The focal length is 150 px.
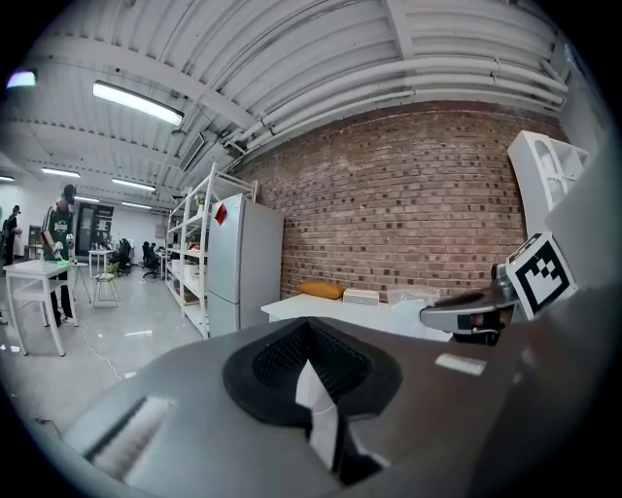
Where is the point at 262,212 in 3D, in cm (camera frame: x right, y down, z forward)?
(-39.5, -29.7, 123.9)

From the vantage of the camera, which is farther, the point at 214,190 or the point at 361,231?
the point at 214,190

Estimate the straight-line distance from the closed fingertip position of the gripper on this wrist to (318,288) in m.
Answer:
1.053

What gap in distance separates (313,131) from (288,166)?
52.7 cm

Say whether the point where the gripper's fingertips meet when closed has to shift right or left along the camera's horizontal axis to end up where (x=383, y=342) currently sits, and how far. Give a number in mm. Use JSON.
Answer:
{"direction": "right", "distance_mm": 31}

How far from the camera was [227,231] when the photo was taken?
1073 mm

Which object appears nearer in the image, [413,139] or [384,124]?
[413,139]

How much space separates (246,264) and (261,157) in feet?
5.639

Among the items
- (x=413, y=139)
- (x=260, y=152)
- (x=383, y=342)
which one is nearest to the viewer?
(x=383, y=342)

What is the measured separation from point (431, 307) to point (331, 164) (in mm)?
1468

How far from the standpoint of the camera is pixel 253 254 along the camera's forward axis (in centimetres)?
115.7

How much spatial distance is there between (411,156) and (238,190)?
1.903 meters

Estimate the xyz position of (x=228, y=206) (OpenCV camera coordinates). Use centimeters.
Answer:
(-64.6, -32.5, 109.5)

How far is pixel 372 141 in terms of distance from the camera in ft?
3.676

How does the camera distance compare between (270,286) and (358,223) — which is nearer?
(358,223)

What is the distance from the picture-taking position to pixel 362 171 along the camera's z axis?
1163 millimetres

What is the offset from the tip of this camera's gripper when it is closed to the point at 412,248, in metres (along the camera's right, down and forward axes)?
(0.755, -0.037, 0.829)

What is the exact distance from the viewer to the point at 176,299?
1987 mm

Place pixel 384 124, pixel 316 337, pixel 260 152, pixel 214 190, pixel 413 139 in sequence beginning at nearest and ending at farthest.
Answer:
pixel 316 337
pixel 413 139
pixel 384 124
pixel 214 190
pixel 260 152

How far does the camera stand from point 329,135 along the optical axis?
136.2 cm

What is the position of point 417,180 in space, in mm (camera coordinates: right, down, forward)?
(849, -512, 927)

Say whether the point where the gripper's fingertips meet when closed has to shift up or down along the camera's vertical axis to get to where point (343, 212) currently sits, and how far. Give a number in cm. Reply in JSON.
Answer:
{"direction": "up", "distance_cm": 34.8}

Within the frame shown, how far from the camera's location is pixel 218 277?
111.7 cm

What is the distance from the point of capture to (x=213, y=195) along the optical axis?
4.385 feet

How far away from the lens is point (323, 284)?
1127mm

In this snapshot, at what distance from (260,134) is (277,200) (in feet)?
3.476

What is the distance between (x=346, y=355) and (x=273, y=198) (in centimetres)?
181.4
